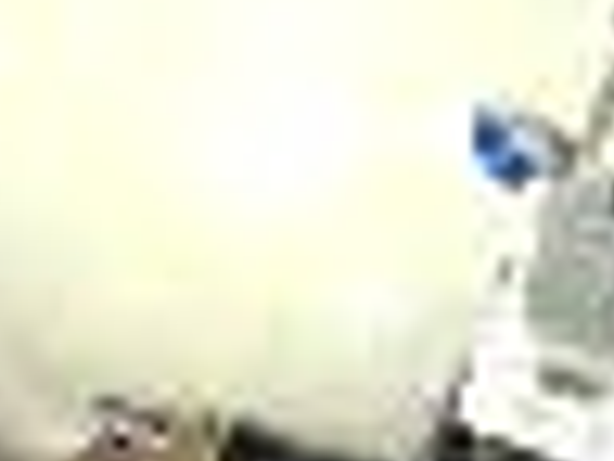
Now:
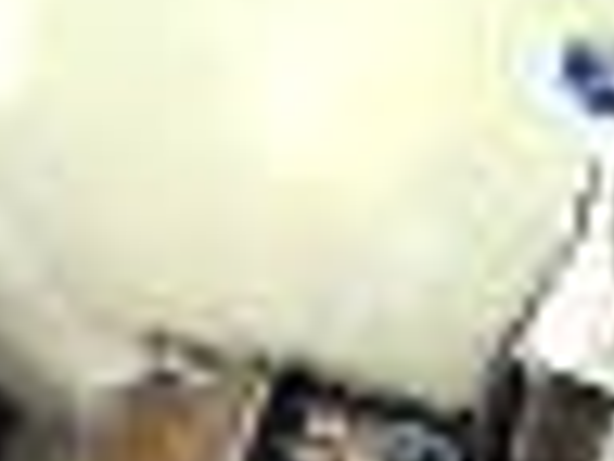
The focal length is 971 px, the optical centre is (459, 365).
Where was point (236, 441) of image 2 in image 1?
out of view
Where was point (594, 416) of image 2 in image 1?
out of view
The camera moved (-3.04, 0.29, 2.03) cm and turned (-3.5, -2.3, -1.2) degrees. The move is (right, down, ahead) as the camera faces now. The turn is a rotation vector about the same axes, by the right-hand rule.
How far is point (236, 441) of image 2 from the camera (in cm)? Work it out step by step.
In image 1: out of view, so can't triangulate
Depth by eye ≈ 255.0 cm
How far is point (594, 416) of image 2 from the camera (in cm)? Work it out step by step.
In image 1: out of view, so can't triangulate
Depth by eye ≈ 168.9 cm
